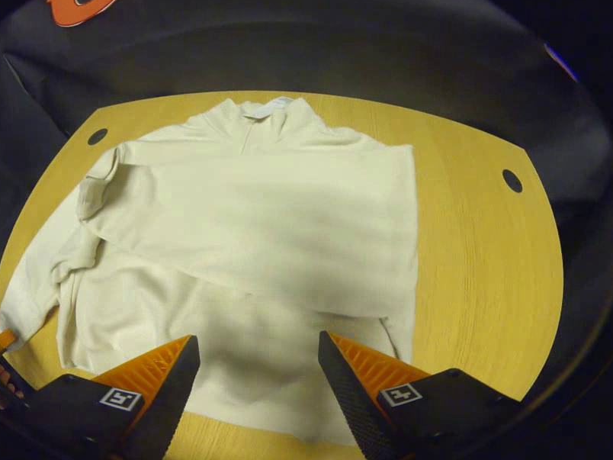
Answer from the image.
camera to the spot at pixel 90,307 distance pls
Reply in plain English. I'd say 7 inches.
Find out if the cream garment at 257,253 is farther than 5 inches from the camera
True or false? true
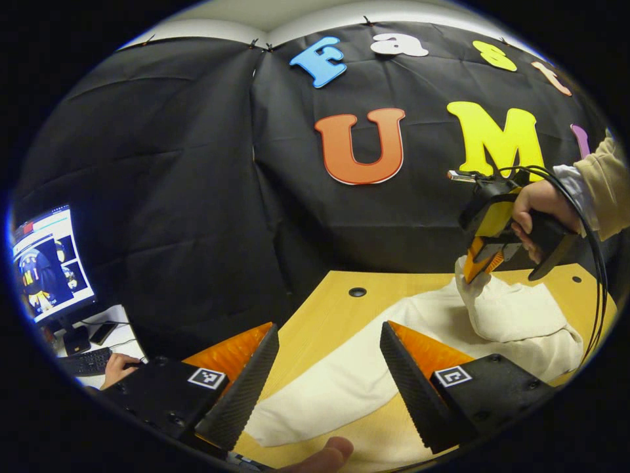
camera to the spot at pixel 397,154 distance pls
Reply in plain English. I'd say 22 inches.
Find out if the spot at pixel 434,354 is farther than 2 inches from the camera
True or false? true
